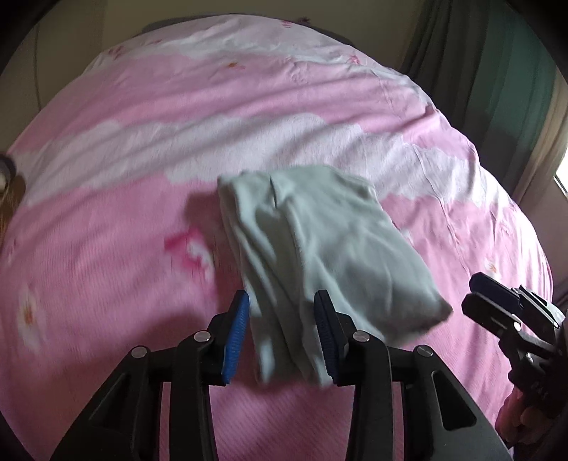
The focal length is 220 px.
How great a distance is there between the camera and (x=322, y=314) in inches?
3.89

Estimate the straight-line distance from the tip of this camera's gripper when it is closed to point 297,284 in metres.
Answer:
0.014

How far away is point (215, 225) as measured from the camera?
0.600 ft

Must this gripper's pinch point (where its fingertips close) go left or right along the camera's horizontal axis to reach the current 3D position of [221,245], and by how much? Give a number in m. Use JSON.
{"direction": "left", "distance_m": 0.047}

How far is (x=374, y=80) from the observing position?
1.289 ft

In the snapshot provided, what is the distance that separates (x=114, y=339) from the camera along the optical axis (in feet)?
0.340

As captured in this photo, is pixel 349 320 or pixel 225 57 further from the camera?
pixel 225 57

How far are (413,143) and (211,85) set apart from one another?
37.7 centimetres

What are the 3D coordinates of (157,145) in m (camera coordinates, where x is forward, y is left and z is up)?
(0.206, 0.143, 0.111)

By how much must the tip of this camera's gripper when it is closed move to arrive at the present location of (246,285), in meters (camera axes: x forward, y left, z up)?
(0.014, 0.023, 0.005)

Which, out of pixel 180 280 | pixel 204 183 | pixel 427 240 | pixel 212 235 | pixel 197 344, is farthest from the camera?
pixel 427 240

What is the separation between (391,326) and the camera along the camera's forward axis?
0.436ft

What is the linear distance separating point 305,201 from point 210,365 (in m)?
0.148

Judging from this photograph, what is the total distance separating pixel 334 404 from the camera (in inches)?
4.34

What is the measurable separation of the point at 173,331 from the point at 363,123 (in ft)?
1.185

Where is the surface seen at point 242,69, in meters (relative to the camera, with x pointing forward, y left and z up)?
(0.331, 0.076, 0.341)

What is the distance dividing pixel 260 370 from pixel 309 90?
1.349 feet

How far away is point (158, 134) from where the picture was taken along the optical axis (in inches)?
8.51

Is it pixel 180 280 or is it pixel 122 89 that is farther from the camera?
pixel 122 89

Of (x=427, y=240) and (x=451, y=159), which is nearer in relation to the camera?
(x=427, y=240)

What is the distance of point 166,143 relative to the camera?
20.9 cm

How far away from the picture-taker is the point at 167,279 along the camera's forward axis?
0.142 metres

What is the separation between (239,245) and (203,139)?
0.146 metres

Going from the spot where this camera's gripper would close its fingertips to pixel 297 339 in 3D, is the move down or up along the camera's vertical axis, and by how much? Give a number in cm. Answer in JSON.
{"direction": "down", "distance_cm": 2.8}

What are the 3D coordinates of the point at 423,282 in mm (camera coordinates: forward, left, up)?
(137, -108, -32)

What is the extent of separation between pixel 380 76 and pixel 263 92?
1.169 ft

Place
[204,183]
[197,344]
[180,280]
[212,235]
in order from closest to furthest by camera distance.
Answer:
[197,344] < [180,280] < [212,235] < [204,183]
